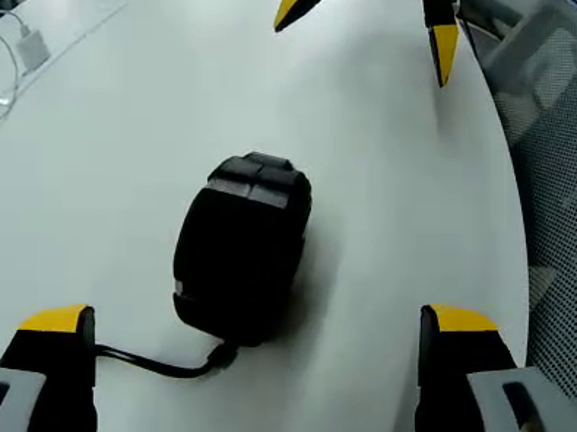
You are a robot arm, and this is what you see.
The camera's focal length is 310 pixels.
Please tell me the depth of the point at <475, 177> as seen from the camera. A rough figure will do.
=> About 23 cm.
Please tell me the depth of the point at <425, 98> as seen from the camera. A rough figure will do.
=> About 28 cm.
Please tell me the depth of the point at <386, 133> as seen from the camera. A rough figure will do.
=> About 25 cm.
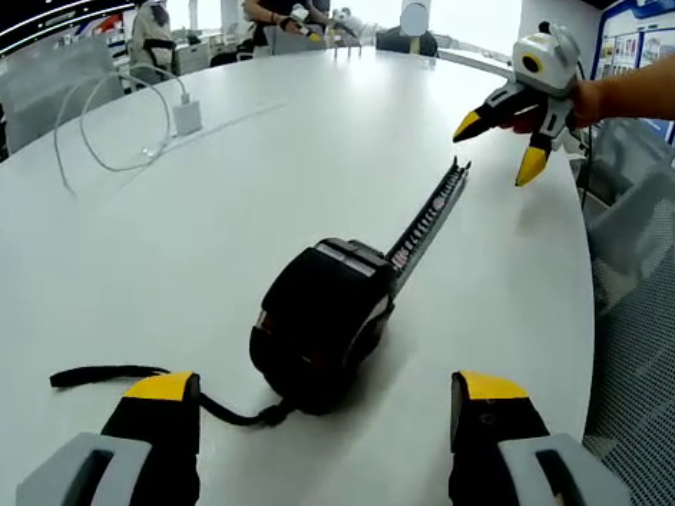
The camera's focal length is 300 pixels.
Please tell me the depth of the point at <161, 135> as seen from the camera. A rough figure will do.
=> About 45 cm.
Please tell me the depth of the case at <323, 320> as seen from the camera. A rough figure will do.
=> About 12 cm.
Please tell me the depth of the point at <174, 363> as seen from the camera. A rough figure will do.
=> About 18 cm.
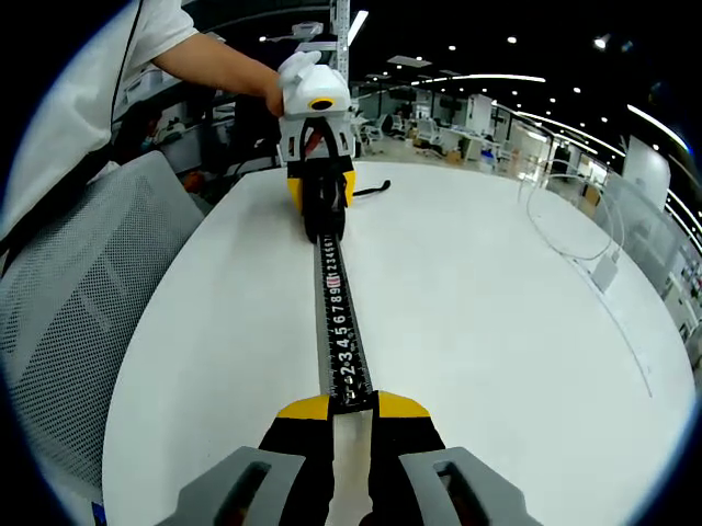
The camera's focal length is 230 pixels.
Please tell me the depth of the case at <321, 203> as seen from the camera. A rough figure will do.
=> About 23 cm.
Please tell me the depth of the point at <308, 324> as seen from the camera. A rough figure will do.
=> About 17 cm.
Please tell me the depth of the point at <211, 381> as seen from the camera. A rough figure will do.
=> About 13 cm.
